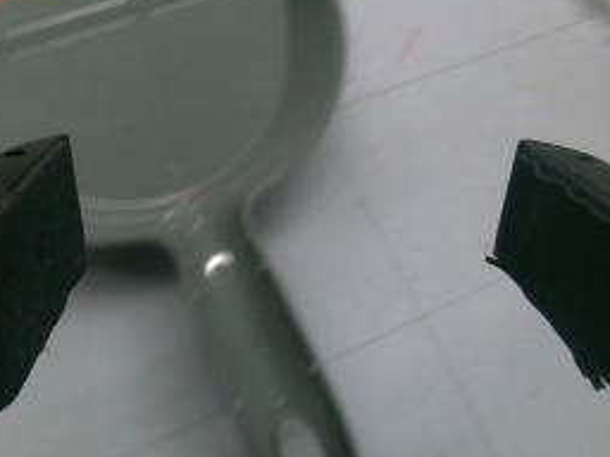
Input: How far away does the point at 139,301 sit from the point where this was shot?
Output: 182 millimeters.
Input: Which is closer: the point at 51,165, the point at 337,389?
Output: The point at 51,165.
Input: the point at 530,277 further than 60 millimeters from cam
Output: Yes.
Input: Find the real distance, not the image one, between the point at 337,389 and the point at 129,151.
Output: 119 millimeters.
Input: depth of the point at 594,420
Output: 196 millimeters.
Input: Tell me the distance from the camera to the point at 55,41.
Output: 207 millimeters.
